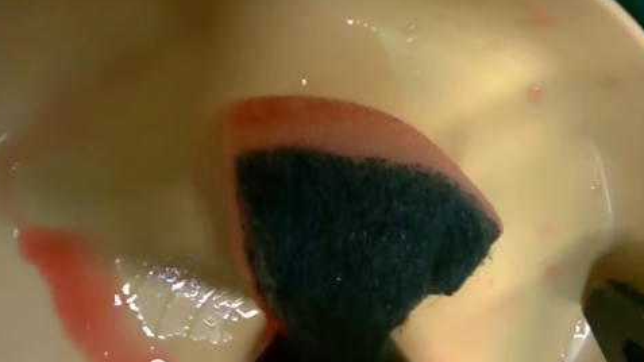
**Question:** What distance separates the sponge at (358, 222) from the camera?
1) 32 mm
2) 68 mm
3) 141 mm
**Answer:** 2

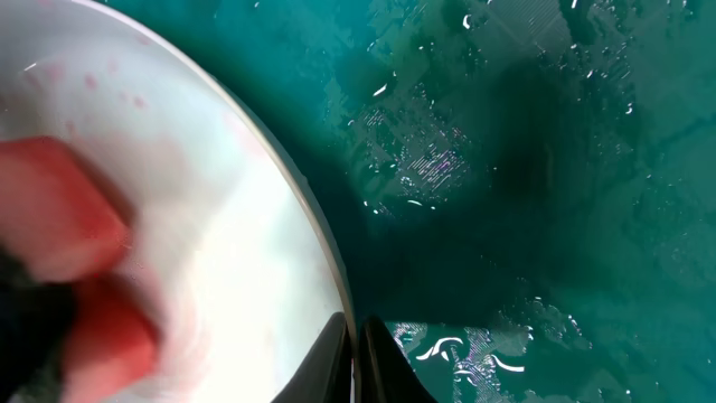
**Question:** What distance separates the spot at pixel (523, 368) from the camera?
1) 45 mm
2) 94 mm
**Answer:** 2

